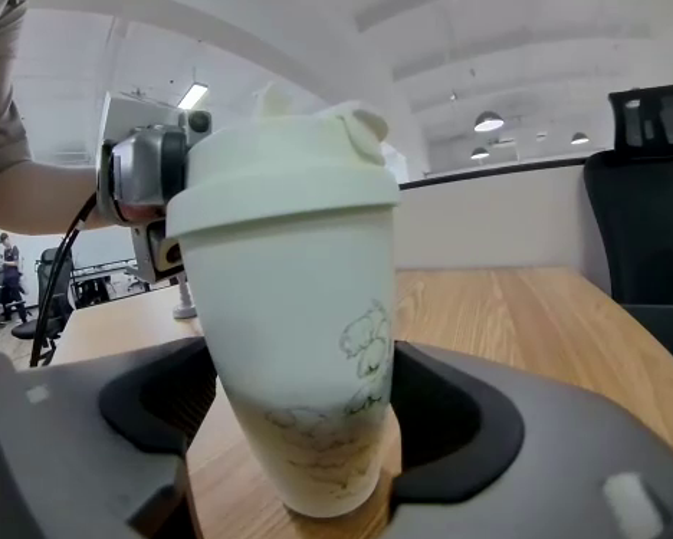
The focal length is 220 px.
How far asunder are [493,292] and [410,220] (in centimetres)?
31.5

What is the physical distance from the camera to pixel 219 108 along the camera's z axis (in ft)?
10.86

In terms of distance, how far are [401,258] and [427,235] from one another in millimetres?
106

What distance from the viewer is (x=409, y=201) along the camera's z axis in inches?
24.17

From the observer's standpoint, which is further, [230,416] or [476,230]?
[476,230]

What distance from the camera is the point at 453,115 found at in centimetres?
477.0

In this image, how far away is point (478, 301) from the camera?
1.227ft

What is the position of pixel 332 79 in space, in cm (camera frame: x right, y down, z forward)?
(2.2, -182.8, 164.6)

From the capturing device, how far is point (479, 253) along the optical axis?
0.55 metres

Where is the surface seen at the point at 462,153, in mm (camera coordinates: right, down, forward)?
(4076, -3501, 5871)

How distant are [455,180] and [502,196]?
0.431ft

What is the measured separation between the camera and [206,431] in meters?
0.16

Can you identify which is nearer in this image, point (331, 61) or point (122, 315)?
point (122, 315)

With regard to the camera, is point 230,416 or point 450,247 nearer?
point 230,416

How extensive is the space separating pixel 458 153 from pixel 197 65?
7.19 meters

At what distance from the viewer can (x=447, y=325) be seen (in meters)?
0.32

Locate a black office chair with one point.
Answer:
[667,209]

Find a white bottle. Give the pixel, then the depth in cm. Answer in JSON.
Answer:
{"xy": [302, 354], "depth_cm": 5.5}

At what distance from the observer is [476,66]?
2830 mm
